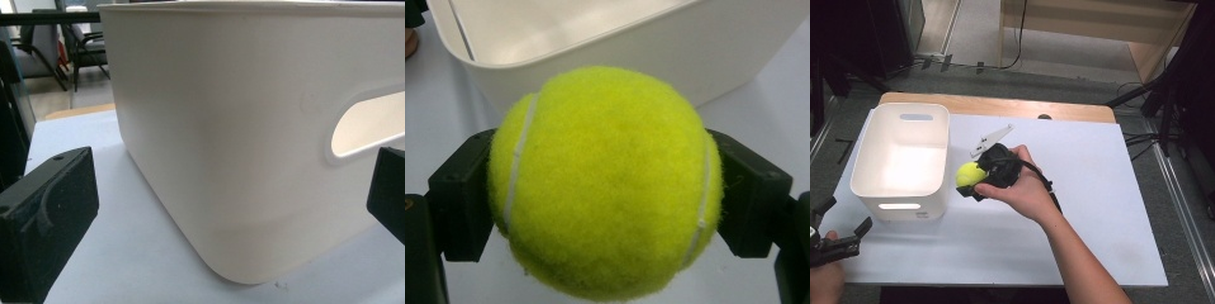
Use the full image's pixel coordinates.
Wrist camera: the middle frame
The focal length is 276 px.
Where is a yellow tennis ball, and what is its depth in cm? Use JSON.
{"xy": [605, 184], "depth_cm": 6.2}
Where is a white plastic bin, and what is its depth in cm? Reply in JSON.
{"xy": [624, 38], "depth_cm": 12.6}
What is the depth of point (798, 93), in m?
0.264
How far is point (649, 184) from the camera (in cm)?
6.3
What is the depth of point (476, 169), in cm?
7.7
